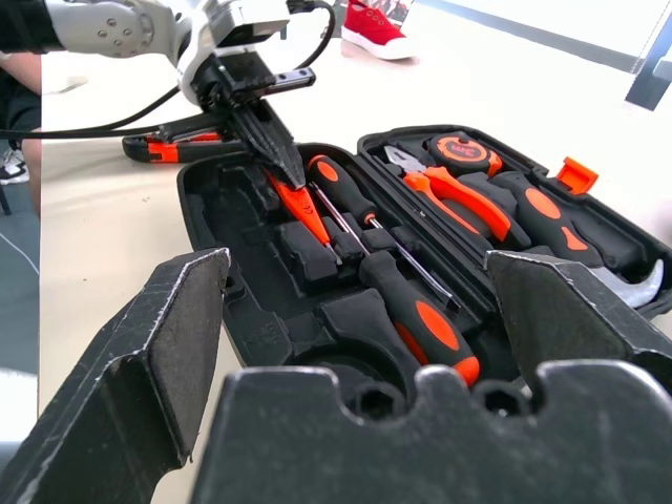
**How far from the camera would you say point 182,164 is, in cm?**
approximately 35.9 cm

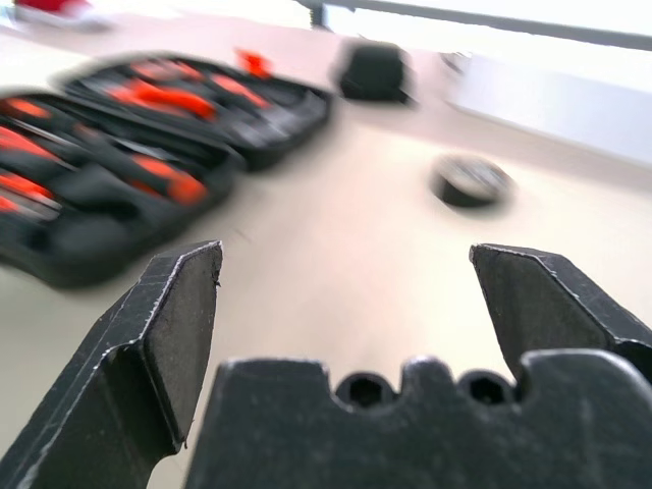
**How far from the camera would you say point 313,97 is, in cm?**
approximately 36.3 cm

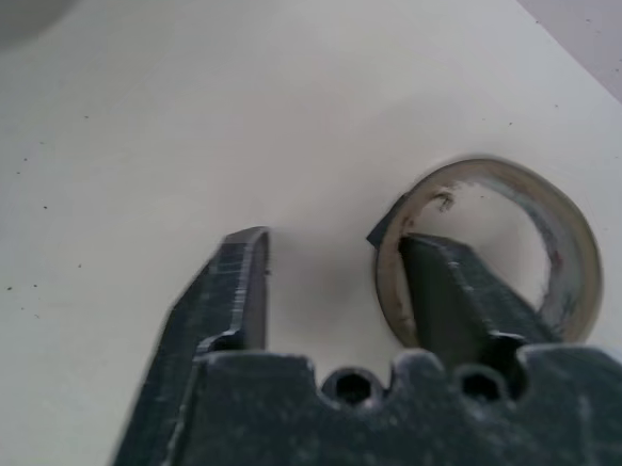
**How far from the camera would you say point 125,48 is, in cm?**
approximately 10.8 cm

